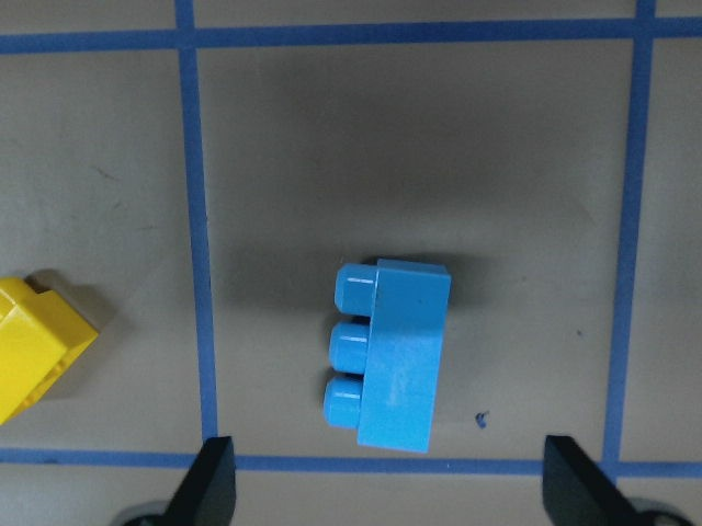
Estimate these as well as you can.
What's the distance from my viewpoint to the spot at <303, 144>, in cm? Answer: 27.0
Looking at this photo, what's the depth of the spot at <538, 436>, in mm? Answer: 292
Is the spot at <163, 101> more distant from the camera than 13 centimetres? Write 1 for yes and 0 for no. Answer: 1
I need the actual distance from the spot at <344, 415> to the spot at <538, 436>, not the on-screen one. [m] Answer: 0.114
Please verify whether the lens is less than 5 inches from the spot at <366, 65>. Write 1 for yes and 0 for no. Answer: 0
